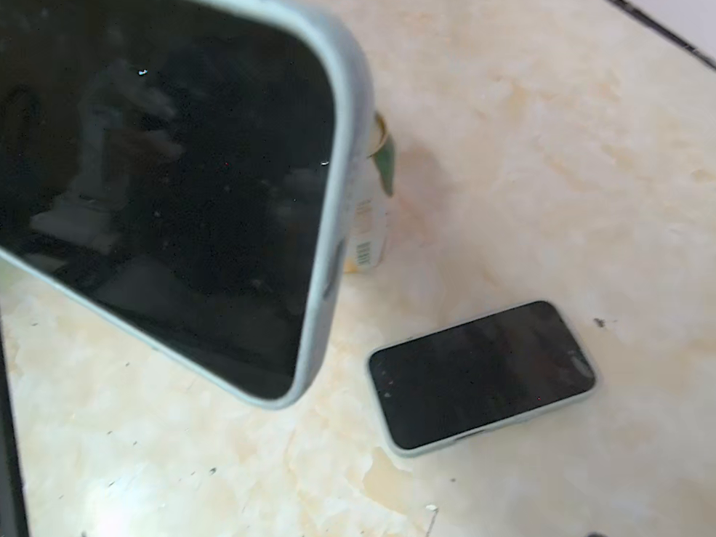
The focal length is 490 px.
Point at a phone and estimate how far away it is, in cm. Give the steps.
Location: (468, 379)
Opposite edges: (379, 408), (578, 343)
Size in pixels = √((578 - 379)² + (408 - 343)²) = 209 px
Actual size ≈ 14.7 cm
Depth = focal length · actual size / size in pixels = 490 · 14.7 / 209 = 34.5 cm
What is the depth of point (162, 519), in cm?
31.2
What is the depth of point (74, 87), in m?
0.093
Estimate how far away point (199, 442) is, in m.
0.337
